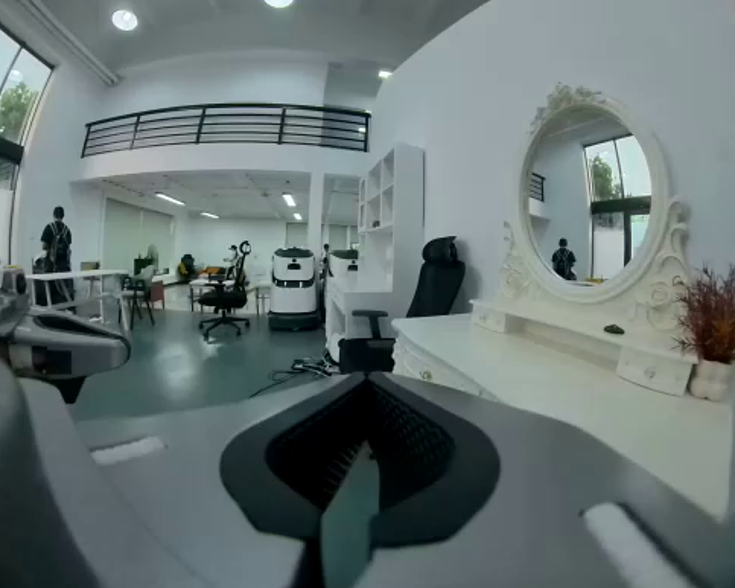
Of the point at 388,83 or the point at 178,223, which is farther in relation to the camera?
the point at 178,223

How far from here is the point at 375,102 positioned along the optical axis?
10.303ft

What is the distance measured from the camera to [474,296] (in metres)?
1.137

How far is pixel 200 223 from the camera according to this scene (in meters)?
4.586

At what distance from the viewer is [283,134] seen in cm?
315.8

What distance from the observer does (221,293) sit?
2525 millimetres

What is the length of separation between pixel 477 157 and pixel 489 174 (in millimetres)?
159

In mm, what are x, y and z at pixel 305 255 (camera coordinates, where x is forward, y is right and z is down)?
(2880, -806, -489)

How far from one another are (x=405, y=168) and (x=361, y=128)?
2.752m

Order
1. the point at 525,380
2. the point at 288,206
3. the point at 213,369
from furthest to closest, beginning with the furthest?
the point at 288,206, the point at 213,369, the point at 525,380

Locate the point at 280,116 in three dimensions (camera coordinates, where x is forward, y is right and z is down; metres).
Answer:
(3.081, -1.505, -2.941)

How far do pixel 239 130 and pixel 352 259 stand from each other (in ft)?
9.718

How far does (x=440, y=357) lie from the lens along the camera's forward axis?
0.593 meters

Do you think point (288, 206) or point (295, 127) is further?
point (288, 206)

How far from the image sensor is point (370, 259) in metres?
2.271

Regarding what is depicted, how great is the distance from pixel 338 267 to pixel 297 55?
397.8 cm

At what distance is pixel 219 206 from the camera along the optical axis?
14.253 ft

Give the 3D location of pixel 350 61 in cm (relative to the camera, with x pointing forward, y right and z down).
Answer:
(295.7, -34.4, -418.1)

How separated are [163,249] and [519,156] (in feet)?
21.720

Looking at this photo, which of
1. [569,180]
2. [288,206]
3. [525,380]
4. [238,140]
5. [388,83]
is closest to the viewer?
[525,380]

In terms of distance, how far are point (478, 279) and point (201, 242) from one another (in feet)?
19.033

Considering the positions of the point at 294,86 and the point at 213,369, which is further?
the point at 294,86

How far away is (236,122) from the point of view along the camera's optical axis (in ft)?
9.601
